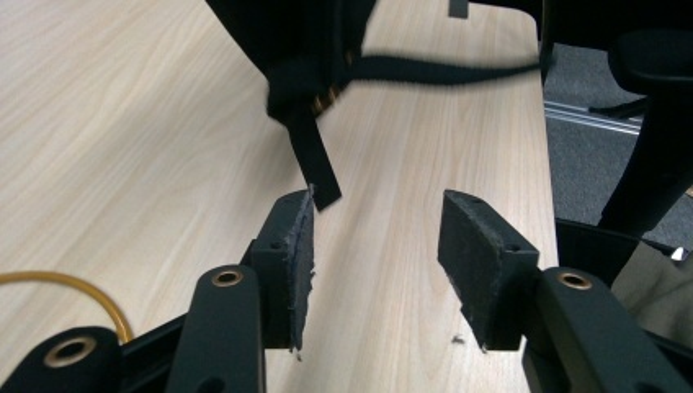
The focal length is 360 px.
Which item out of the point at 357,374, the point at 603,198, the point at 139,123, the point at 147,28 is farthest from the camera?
the point at 603,198

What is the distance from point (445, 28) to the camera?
370 mm

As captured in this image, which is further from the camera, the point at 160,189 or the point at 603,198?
the point at 603,198

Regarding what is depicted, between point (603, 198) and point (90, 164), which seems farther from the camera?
point (603, 198)

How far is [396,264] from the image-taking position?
213mm

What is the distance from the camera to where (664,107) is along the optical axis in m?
0.351

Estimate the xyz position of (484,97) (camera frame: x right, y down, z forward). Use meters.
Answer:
(0.119, -0.086, 0.307)

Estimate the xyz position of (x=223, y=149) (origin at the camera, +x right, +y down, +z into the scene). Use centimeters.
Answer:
(-9.2, -3.5, 26.5)

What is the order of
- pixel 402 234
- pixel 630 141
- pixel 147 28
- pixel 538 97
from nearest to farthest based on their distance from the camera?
pixel 402 234
pixel 538 97
pixel 147 28
pixel 630 141

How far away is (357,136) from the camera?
276 mm

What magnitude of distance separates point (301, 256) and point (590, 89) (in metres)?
1.648

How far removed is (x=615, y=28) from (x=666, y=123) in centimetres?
114.3

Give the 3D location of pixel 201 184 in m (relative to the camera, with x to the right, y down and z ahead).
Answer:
(-0.101, -0.009, 0.246)

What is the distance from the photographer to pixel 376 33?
0.362m

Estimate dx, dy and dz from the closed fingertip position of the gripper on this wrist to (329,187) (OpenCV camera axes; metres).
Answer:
(-0.019, -0.013, 0.080)

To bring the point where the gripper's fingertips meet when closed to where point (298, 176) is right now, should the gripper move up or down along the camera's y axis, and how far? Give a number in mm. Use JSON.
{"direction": "up", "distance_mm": 22}

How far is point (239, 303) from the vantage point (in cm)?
6.1

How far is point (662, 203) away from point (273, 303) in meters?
0.543

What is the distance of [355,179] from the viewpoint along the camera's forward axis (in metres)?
0.251

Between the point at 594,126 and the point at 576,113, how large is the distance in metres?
0.077

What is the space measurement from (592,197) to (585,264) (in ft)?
2.690

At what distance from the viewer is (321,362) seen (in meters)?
0.181

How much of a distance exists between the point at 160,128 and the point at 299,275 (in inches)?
9.79

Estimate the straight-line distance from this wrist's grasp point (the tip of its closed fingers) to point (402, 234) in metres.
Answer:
0.116

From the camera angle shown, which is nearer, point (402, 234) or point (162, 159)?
point (402, 234)

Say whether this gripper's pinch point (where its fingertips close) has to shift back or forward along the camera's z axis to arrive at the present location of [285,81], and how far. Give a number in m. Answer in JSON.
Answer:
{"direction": "forward", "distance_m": 0.032}

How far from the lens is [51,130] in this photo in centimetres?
27.4
